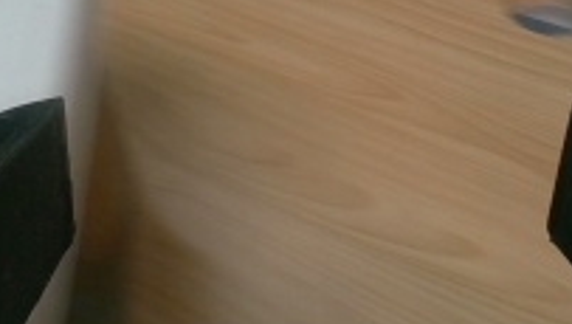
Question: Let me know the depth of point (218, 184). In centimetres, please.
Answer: 28.8

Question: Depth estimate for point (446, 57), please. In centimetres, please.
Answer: 32.5

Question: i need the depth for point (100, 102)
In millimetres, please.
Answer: 330

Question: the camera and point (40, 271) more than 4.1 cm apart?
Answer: yes

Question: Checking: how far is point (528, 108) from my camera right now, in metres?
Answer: 0.299

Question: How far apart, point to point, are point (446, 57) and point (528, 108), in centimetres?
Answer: 5.0

